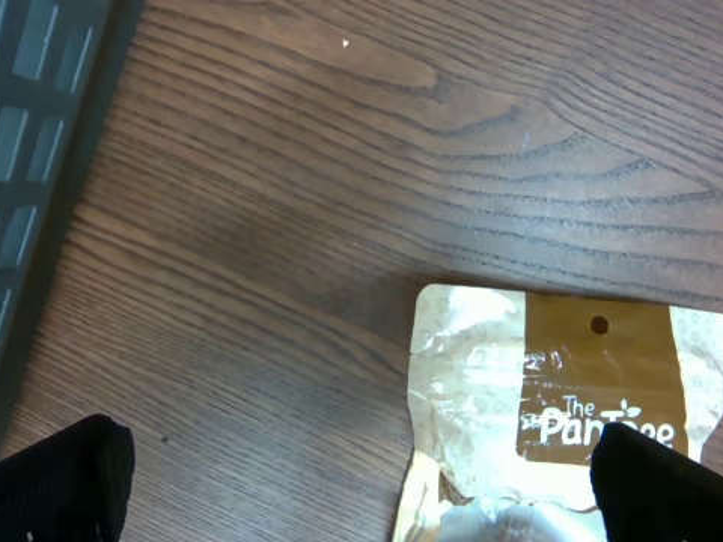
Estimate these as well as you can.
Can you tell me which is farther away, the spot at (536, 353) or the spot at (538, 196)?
The spot at (538, 196).
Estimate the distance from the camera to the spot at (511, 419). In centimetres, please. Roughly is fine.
About 19 centimeters.
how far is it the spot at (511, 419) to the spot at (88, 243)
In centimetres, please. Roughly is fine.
About 21 centimeters.
